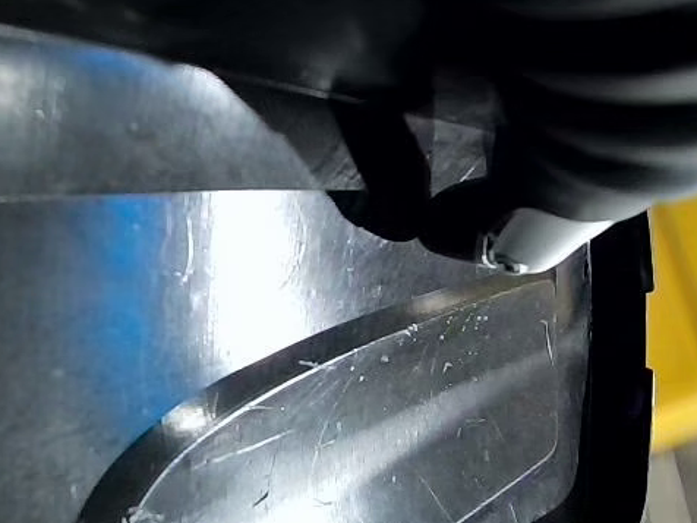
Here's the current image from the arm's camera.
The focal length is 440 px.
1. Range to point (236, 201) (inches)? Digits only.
2.7
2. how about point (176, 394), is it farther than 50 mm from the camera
yes
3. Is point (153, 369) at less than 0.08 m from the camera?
yes
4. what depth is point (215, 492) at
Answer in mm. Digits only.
70
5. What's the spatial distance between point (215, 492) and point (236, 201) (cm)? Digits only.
4.8
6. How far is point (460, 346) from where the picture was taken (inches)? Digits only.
4.7
